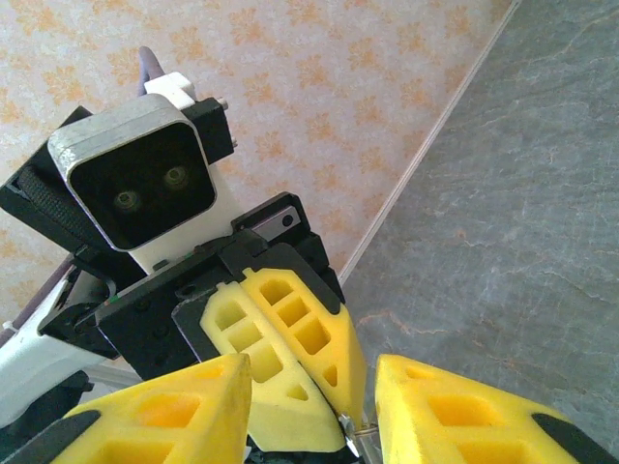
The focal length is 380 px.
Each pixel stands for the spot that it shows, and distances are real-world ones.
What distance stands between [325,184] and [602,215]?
0.445 meters

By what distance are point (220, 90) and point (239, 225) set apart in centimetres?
49.6

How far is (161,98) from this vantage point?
13.0cm

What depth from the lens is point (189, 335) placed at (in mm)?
129

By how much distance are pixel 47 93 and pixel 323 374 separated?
0.627 m

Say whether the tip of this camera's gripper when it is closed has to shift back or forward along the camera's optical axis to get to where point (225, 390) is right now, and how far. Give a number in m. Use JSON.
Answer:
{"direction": "back", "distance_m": 0.022}

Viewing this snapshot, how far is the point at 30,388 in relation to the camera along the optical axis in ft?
1.028

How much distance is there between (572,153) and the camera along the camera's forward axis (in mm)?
413

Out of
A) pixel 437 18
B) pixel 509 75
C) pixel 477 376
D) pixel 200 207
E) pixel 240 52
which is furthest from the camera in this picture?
pixel 437 18

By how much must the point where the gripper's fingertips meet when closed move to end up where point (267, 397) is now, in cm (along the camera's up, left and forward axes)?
(-1.5, 1.4, 1.9)

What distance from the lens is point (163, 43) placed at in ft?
1.842

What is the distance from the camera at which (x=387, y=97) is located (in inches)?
27.05

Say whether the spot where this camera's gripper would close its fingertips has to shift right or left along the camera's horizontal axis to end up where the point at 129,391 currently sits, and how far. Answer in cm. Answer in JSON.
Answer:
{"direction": "left", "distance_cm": 3.5}

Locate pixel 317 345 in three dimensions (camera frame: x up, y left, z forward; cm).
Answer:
(-4.1, -0.1, 13.1)

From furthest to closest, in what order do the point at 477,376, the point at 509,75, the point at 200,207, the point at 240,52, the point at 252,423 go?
the point at 240,52 > the point at 509,75 > the point at 477,376 > the point at 200,207 > the point at 252,423

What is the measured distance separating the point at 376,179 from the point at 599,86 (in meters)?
0.384

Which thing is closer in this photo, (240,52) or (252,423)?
(252,423)

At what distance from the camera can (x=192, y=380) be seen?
75 mm

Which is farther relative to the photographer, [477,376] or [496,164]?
[496,164]

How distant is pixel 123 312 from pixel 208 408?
9.4cm

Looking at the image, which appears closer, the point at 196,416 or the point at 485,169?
the point at 196,416

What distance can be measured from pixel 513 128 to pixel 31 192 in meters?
0.526

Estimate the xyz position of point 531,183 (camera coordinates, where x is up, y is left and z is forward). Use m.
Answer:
(0.054, -0.257, 0.442)

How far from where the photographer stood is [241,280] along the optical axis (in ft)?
0.471

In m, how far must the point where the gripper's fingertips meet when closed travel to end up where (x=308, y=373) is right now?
0.027

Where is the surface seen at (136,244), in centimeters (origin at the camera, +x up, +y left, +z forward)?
(-0.6, 6.4, 13.7)

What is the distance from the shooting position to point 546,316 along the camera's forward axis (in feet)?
1.201
